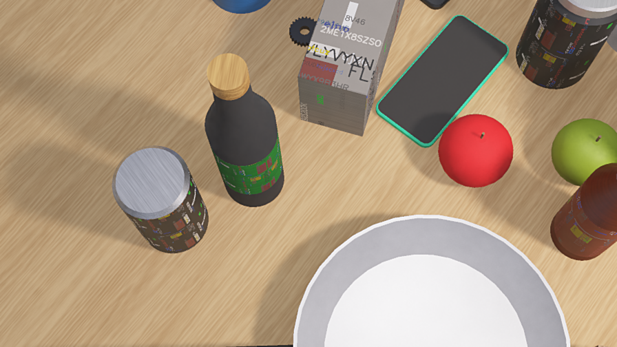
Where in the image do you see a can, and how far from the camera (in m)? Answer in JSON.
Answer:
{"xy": [160, 198], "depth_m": 0.676}

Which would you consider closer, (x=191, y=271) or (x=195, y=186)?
(x=195, y=186)

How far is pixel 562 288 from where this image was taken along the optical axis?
30.13 inches

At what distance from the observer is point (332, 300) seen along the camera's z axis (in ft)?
2.477

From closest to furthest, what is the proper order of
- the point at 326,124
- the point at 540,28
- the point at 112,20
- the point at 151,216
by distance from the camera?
1. the point at 151,216
2. the point at 540,28
3. the point at 326,124
4. the point at 112,20

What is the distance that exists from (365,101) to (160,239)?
8.80 inches

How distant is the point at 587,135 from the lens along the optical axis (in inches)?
29.67

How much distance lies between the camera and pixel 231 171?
27.95 inches

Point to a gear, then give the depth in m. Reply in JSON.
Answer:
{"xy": [299, 27], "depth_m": 0.860}

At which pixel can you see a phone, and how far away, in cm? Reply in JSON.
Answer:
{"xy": [442, 80], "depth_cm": 83.3}

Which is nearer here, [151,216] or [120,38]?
[151,216]

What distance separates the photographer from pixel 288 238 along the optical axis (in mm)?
788

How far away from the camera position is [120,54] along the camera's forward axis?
862 millimetres

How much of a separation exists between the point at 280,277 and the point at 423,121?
0.212 metres

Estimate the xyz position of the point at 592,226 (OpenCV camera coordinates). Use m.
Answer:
(0.240, 0.045, 0.688)

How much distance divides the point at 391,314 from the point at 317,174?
0.512 feet

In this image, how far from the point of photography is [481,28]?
853 millimetres

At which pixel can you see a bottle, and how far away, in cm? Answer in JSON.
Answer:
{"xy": [243, 134], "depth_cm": 65.1}

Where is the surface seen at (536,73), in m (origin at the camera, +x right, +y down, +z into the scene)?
(0.228, -0.100, 0.815)

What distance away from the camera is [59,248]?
0.790 m

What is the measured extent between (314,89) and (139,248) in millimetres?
229
